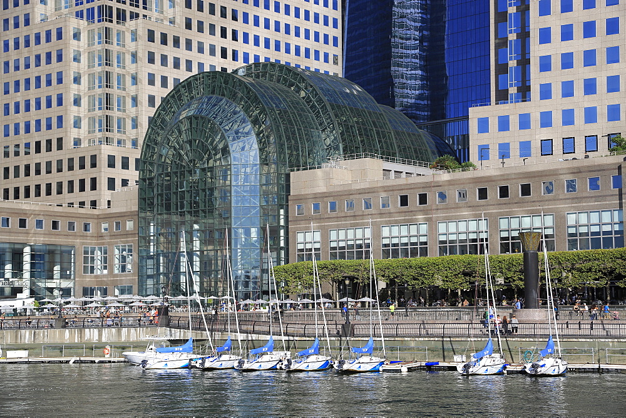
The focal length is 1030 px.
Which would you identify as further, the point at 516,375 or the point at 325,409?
the point at 516,375

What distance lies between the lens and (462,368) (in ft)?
258

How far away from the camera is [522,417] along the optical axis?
6038 cm

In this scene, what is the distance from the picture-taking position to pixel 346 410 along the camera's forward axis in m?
63.8

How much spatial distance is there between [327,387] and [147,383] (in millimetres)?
14350

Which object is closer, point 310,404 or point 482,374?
point 310,404

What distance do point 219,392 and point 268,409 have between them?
957 centimetres

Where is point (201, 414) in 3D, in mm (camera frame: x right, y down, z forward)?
(-6851, 12609, 63188)

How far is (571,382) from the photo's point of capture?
73312 millimetres

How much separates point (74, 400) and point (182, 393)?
761 cm

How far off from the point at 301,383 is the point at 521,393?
16.6 meters

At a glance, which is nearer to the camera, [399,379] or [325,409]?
[325,409]

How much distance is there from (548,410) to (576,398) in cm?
443

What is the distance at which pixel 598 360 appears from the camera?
78.4 m

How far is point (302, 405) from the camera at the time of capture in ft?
217

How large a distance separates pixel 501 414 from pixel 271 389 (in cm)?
1918

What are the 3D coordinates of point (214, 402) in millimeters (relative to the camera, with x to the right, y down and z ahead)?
(-6541, 12813, 68375)

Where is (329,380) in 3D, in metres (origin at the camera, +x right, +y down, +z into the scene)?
(1.26, 13.02, 78.06)

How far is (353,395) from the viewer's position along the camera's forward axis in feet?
230

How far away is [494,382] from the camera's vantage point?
7475 centimetres

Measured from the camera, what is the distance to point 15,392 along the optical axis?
74062 millimetres
